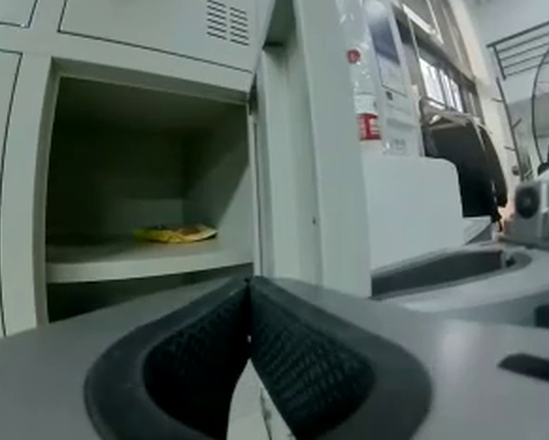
**depth check: the spot at pixel <372, 2> beyond the spot at pixel <83, 223>?**
Yes.

**What's the distance to the spot at pixel <102, 51> from the camera position?**
22.7 centimeters.

**From the camera, how far is the spot at pixel <468, 170>?**
160.4 centimeters.

**How far off is the spot at pixel <138, 287> from whoever took this picture?**
60.6 centimeters.

**Can you tell if the spot at pixel <66, 46> is more than 45 centimeters away from the camera?**
No.

**How far away from the viewer does the spot at pixel <449, 70> sit?**
311.5 centimeters.

